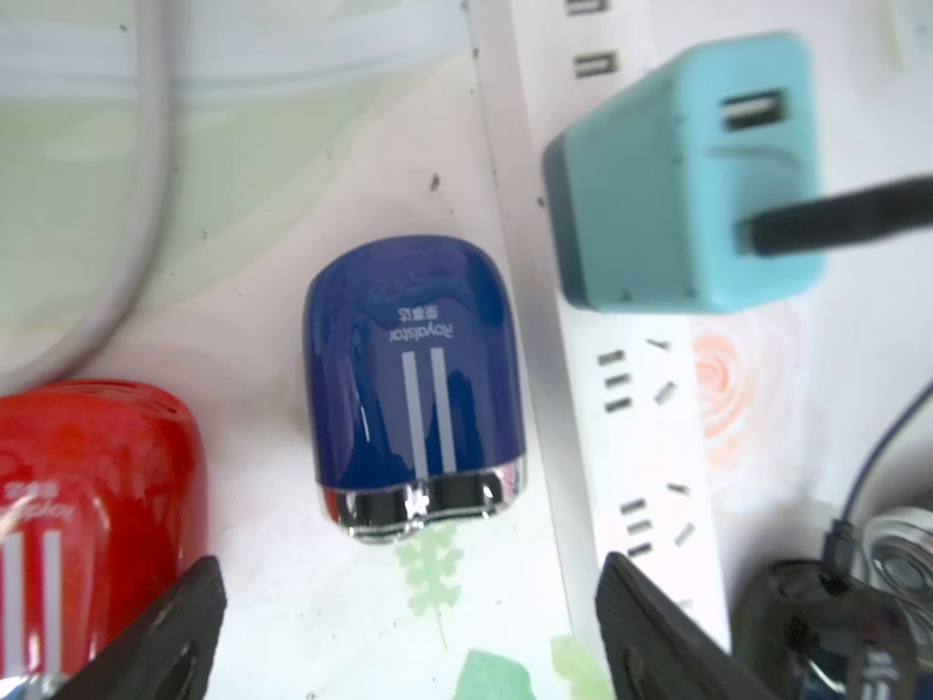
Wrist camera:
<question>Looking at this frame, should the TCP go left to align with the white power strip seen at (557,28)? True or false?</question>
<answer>False</answer>
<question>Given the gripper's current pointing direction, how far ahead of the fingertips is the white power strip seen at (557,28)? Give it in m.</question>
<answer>~0.07 meters</answer>
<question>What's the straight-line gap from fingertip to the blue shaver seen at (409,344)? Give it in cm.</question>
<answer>~5 centimeters</answer>
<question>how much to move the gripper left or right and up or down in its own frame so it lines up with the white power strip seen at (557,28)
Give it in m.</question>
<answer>0.04 meters right, 0.11 meters up</answer>
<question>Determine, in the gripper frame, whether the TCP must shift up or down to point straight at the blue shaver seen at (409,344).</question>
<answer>Up</answer>
